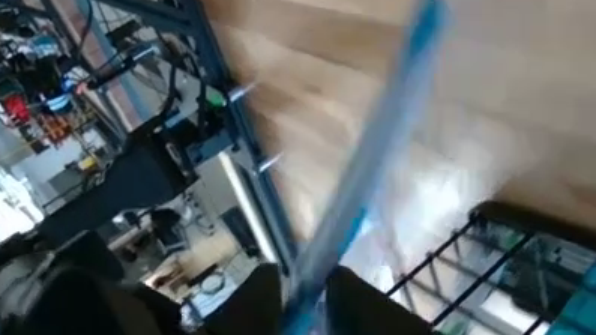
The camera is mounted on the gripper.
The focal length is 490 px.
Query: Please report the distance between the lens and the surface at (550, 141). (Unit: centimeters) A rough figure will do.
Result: 25 cm.
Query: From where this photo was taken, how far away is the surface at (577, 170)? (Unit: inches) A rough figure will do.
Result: 10 in.
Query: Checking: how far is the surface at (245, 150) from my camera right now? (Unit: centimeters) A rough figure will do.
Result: 62 cm.
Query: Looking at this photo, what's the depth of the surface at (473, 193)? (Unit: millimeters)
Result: 325 mm.
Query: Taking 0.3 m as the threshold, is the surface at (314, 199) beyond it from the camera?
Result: Yes.
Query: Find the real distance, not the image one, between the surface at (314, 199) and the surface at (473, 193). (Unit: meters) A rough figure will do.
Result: 0.28 m.
